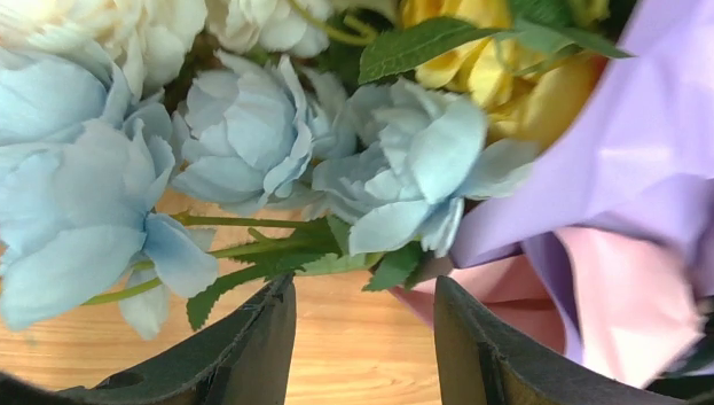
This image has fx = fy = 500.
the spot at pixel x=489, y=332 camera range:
9.7 cm
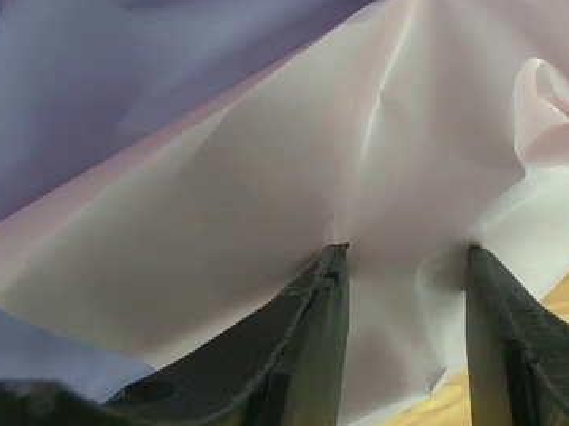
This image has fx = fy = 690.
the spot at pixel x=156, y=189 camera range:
13.5 cm
